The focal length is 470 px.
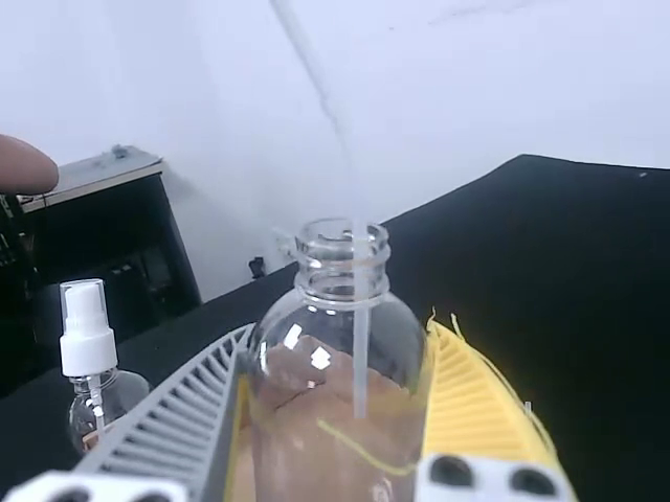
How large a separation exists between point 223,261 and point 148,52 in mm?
742

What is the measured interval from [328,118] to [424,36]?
34.3cm

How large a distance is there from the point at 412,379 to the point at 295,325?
0.029 meters

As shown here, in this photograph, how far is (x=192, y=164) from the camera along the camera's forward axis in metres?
1.642

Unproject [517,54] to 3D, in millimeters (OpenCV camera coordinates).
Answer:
(299, -292, 734)

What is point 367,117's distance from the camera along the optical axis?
103.4 cm

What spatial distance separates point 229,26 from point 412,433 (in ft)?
4.674

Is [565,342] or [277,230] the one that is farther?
[277,230]

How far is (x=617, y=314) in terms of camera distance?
0.372 meters

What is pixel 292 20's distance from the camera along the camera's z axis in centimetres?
112.2

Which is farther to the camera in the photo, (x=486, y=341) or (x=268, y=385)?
(x=486, y=341)

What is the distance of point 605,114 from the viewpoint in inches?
26.34

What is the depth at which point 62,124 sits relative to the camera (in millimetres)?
1525

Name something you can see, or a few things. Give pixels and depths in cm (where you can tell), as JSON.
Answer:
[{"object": "clear open-necked bottle", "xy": [337, 344]}, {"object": "finished bottle", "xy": [88, 366], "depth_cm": 21.1}]

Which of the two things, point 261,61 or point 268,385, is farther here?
point 261,61

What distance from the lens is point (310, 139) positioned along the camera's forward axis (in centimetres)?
123.3

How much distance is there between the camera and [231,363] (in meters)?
0.109

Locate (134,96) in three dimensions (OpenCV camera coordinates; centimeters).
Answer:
(-61.1, -48.2, 155.2)
